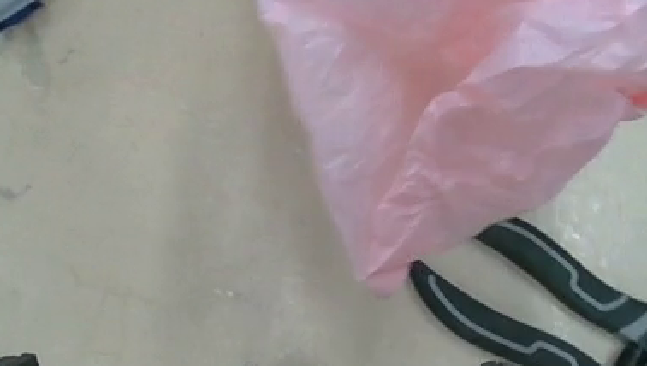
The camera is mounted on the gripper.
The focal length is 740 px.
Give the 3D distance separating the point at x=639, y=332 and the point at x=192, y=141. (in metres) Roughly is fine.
They're about 0.21 metres apart.
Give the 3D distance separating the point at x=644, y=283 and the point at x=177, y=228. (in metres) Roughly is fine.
They're about 0.21 metres apart.
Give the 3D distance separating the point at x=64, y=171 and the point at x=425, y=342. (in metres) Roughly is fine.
They're about 0.18 metres apart.
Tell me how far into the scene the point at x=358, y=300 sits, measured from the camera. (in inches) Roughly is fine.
Depth: 13 inches.
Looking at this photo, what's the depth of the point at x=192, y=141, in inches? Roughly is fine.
Its depth is about 13 inches.
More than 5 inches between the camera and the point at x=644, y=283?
yes
